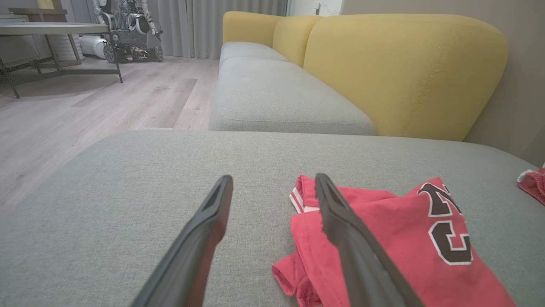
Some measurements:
### Compare pixel [478, 157] with pixel [67, 269]: which one is closer to the camera?
pixel [67, 269]

### How far away from the viewer does pixel [231, 78] sit, in millimetres? Digits only.
913

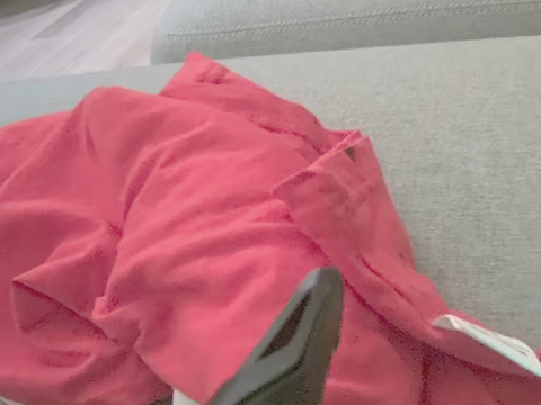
### Compare pixel [209, 203] with pixel [406, 19]: which one is closer to the camera?
pixel [209, 203]

### How far away from the viewer does pixel [234, 52] sit, in millimetres? Digits only.
643

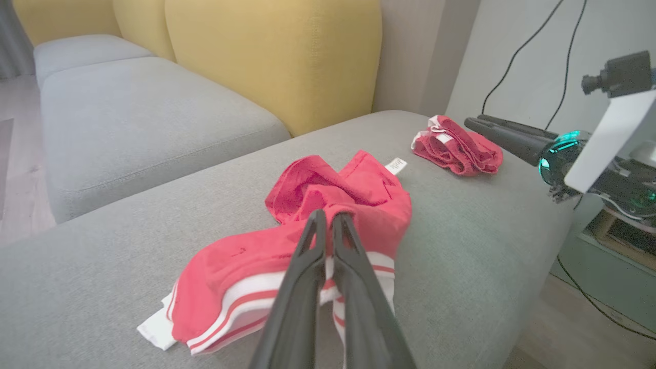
### Compare pixel [153, 259] with pixel [298, 79]: which one is closer to the camera?
pixel [153, 259]

### How far away from the viewer does pixel [510, 341] sit, in millimetres? Digits only.
273

